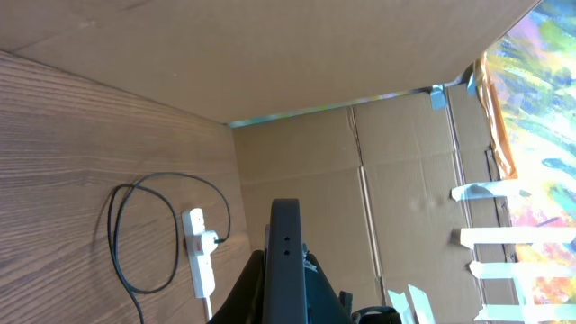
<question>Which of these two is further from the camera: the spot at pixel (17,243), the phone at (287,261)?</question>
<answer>The spot at pixel (17,243).</answer>
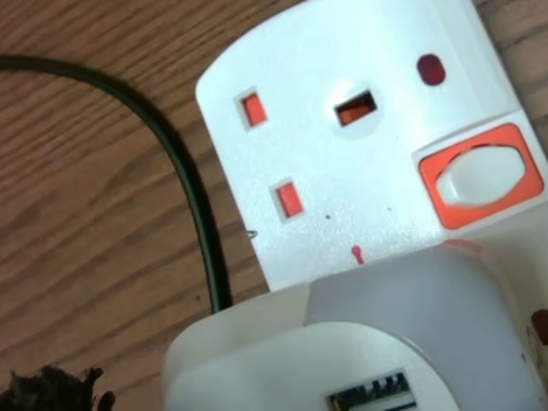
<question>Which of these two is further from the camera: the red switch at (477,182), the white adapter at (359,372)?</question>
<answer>The red switch.</answer>
